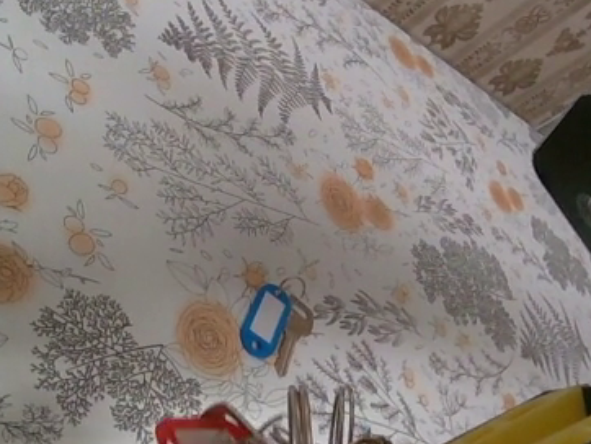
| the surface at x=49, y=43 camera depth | 0.335 meters |
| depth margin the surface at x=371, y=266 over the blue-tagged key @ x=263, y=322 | 0.102 meters |
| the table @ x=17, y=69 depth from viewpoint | 0.312 meters |
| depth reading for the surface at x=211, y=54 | 0.429 meters |
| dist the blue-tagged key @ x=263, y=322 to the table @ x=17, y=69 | 0.177 meters |
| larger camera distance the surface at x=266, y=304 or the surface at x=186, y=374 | the surface at x=266, y=304 |
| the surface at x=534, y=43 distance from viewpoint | 0.791 meters |
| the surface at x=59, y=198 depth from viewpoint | 0.295 meters |
